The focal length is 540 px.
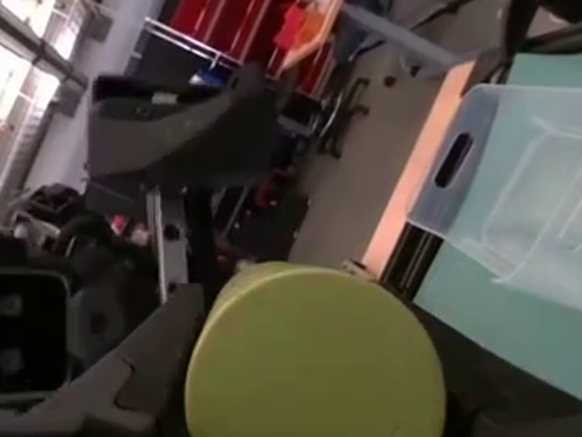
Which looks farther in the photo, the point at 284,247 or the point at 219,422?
the point at 284,247

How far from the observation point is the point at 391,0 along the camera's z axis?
3.12 metres

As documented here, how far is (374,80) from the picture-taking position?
3.69 m

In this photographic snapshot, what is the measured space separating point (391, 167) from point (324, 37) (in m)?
0.93

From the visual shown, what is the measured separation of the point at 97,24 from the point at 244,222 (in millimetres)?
2073

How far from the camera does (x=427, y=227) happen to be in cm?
51.5

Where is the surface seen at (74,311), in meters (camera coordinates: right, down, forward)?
(-0.075, 0.032, 0.178)

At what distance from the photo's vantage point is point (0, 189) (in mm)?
4093

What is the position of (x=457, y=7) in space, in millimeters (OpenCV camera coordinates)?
(869, -1116, 2971)

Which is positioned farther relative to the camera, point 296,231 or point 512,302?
point 296,231

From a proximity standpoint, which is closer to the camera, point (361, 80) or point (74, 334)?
point (74, 334)

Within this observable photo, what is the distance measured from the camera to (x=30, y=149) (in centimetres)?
420.7

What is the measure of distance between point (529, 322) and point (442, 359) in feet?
1.32

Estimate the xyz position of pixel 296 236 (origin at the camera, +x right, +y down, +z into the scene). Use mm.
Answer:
(23, 125, 3921)

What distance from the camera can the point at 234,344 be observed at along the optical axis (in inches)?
2.43

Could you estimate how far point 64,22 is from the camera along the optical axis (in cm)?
416.1

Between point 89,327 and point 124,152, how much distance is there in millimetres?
61

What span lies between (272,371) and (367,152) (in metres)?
3.27

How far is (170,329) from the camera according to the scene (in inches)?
3.15

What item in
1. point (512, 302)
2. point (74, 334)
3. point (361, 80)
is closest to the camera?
point (74, 334)

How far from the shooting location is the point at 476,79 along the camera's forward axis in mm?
633

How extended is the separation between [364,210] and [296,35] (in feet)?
3.33

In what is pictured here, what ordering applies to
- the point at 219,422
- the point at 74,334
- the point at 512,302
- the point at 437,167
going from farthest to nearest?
the point at 437,167 → the point at 512,302 → the point at 74,334 → the point at 219,422
